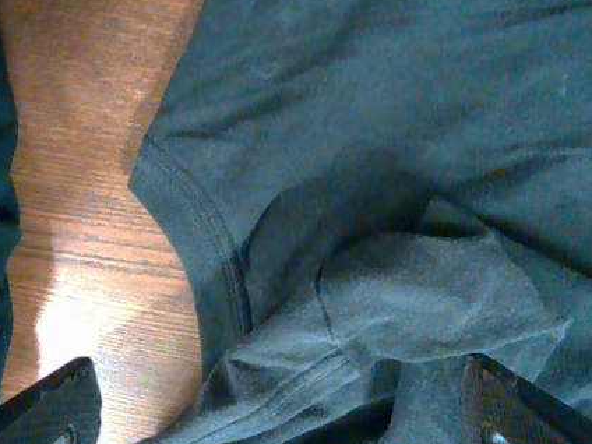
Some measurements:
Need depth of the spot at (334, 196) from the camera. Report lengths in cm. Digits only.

20.1

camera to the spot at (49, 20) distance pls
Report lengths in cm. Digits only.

19.3

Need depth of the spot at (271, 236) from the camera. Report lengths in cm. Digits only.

20.3

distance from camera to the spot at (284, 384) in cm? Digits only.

19.4

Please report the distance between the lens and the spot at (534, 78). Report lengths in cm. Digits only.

19.3

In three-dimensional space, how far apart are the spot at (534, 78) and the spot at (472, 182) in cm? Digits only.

5.0

